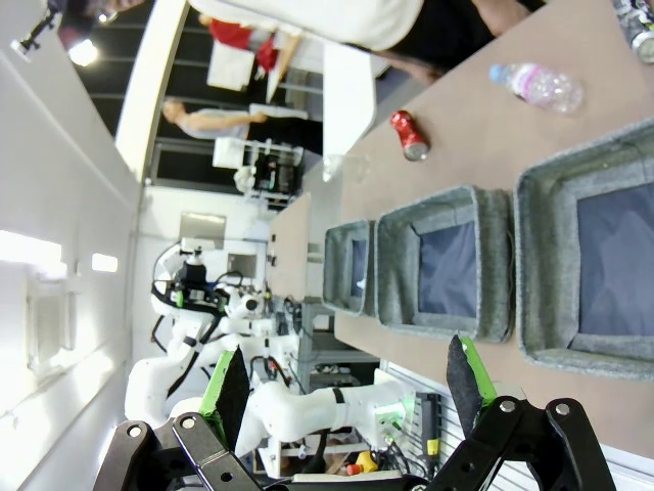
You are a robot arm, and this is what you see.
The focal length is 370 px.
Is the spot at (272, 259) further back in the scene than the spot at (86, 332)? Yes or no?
no

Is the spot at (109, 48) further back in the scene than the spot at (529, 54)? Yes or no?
yes

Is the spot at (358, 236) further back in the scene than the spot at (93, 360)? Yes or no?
no

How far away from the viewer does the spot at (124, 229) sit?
The depth of the spot at (124, 229) is 15.8 feet.

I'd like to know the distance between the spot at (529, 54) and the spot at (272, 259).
The distance separating the spot at (529, 54) and the spot at (272, 259) is roughly 7.9 feet.

